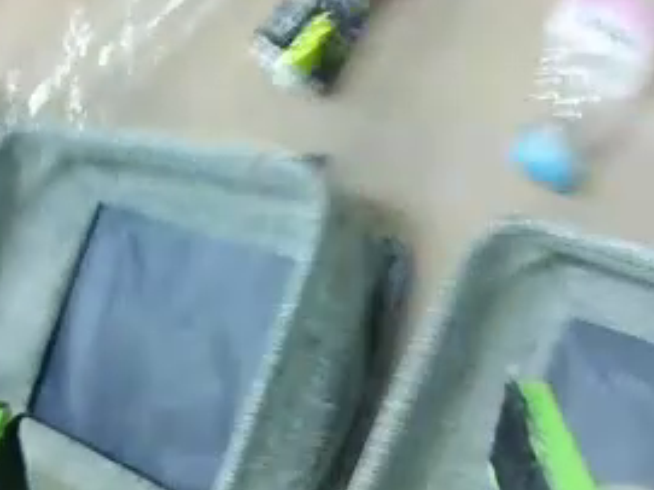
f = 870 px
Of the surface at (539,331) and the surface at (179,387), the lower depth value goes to the surface at (539,331).
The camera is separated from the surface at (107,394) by 572 mm.
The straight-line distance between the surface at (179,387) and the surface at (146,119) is 194 mm.
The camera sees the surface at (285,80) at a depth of 555 mm.
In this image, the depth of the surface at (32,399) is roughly 601 mm.
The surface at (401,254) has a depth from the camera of 488 mm.
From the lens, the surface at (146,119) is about 609 mm away.
